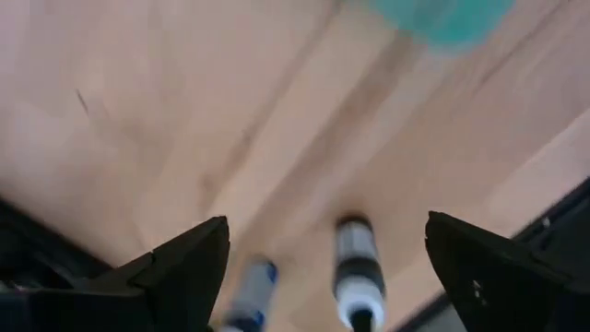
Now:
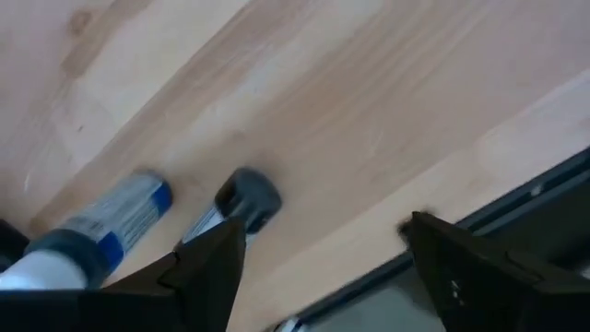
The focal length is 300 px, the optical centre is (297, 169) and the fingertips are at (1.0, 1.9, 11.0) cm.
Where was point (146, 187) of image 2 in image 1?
[263, 272]
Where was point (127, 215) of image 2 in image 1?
[261, 295]
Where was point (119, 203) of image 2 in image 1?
[252, 288]
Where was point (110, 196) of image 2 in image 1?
[246, 284]
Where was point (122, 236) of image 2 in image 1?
[264, 311]
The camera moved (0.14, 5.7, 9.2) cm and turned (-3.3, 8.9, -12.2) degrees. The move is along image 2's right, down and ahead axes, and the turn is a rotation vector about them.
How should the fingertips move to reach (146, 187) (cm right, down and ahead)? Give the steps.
Match in image 1: (263, 272)
Lens distortion: small
With the camera's turn undone = (263, 272) rotated by (3.3, -8.9, 12.2) degrees = (196, 242)
Shift in y = 242 - 187 = 55 px
Pixels from centre = 242 - 169 = 73 px
Depth = (focal length · move down - pixels from centre · move ahead) / shift = (300 · 5.7 - 73 · 9.2) / 55 = (1710 - 671.6) / 55 = 1038.4 / 55 = 18.9 cm
Right of the camera = (x - centre x) · depth / focal length = (146 - 297) · 18.9 / 300 = -9.5 cm
Down from the camera = (y - centre y) · depth / focal length = (187 - 169) · 18.9 / 300 = 1.1 cm
Offset = (right, down, depth) - fingertips = (-9.5, 1.1, 18.9) - (1.0, 1.9, 11.0) = (-10.5, -0.8, 7.9) cm
Between the fingers? no
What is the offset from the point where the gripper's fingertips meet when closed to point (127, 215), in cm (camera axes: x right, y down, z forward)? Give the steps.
Match in image 1: (261, 295)
Lens distortion: small
With the camera's turn undone = (261, 295) rotated by (3.3, -8.9, 12.2) degrees = (189, 264)
Shift in x = 189 - 127 = 62 px
Pixels from centre = 189 - 297 = -108 px
Depth = (focal length · move right - pixels from centre · move ahead) / shift = (300 · 0.14 - (-108) · 9.2) / 62 = (42 - (-993.6)) / 62 = 1035.6 / 62 = 16.7 cm
Right of the camera = (x - centre x) · depth / focal length = (127 - 297) · 16.7 / 300 = -9.5 cm
Down from the camera = (y - centre y) · depth / focal length = (215 - 169) · 16.7 / 300 = 2.6 cm
Offset = (right, down, depth) - fingertips = (-9.5, 2.6, 16.7) - (1.0, 1.9, 11.0) = (-10.5, 0.7, 5.7) cm
Between the fingers? no
